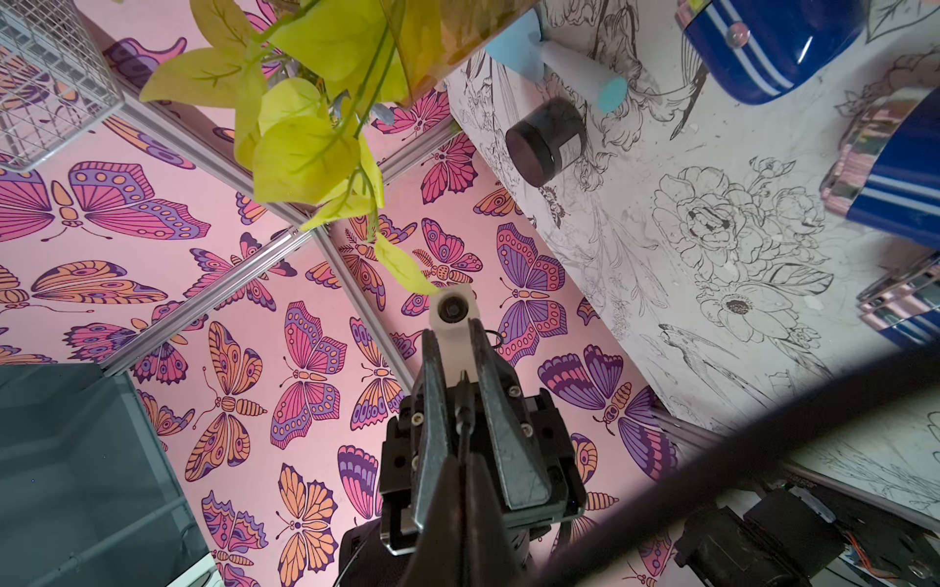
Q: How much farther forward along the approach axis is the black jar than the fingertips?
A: 30.6 centimetres
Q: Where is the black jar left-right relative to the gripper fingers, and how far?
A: right by 8.4 centimetres
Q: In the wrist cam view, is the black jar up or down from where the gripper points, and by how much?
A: up by 6.3 centimetres
